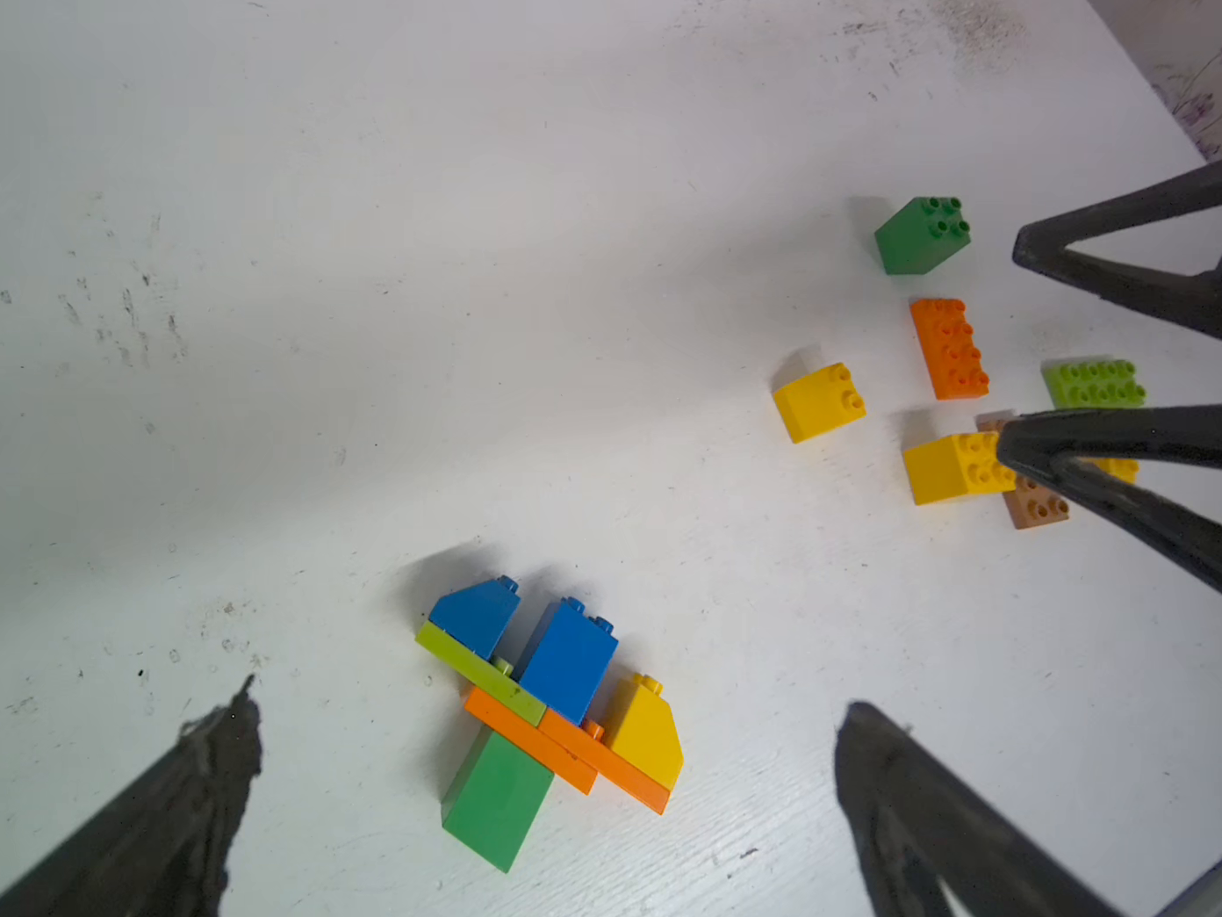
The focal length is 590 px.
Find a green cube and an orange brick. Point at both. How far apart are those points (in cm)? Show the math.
Green cube: pixel (924, 236), depth ≈ 37.4 cm
Orange brick: pixel (952, 348), depth ≈ 37.8 cm
Gap across the image ≈ 6.9 cm
Depth gap = 37.8 − 37.4 = 0.4 cm
Straight-line distance = √(gap across the image² + depth gap²) = √(6.9² + 0.4²) = 6.9 cm
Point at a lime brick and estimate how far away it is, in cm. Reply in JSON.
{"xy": [1096, 386], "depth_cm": 39.6}
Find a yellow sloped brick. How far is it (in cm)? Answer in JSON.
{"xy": [819, 402], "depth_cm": 33.7}
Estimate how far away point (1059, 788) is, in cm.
31.7
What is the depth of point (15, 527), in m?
0.269
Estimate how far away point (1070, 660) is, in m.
0.341
